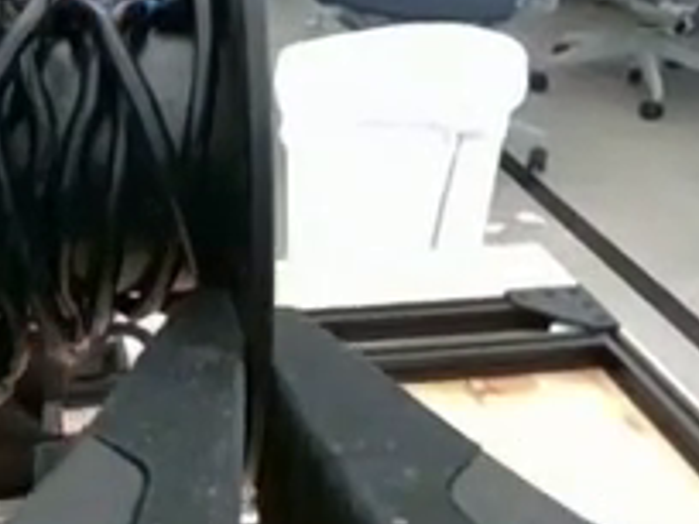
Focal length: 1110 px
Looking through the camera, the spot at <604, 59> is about 380.9 cm away.
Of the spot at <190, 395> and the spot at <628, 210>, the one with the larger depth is the spot at <628, 210>.
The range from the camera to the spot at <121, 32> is 11.2 cm.
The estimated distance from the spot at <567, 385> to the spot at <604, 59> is 318.2 cm.
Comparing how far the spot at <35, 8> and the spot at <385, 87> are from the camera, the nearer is the spot at <35, 8>.
